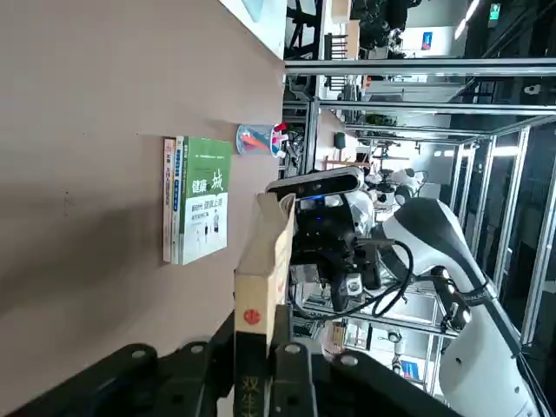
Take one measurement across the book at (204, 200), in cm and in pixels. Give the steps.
True size ≈ 23.6 cm
Edge pixels: (200, 257), (209, 139)
Apparent size = √((209 - 200)² + (257 - 139)²) = 118 px
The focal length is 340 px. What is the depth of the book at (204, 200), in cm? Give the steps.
Distance from the camera = focal length × true size / apparent size = 340 × 23.6 / 118 = 68.0 cm
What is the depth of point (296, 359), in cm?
10.3
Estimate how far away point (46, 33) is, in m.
0.376
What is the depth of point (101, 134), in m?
0.465
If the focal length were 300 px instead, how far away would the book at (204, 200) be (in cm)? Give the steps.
Distance from the camera = focal length × true size / apparent size = 300 × 23.6 / 118 = 60.0 cm
